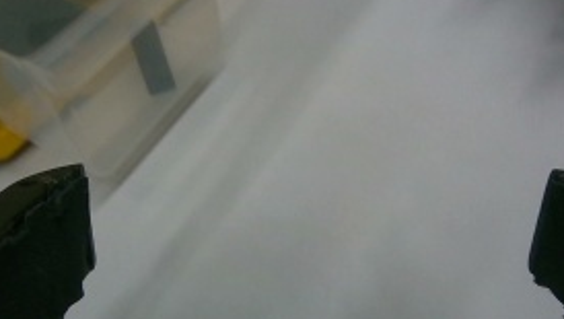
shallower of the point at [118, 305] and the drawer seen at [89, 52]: The drawer seen at [89, 52]
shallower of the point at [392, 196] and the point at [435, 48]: The point at [392, 196]
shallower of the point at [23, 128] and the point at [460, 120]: The point at [23, 128]
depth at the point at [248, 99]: 0.282 metres
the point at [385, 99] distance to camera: 0.276 metres
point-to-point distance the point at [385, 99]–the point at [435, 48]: 0.060 metres
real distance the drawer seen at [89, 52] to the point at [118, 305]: 0.115 metres
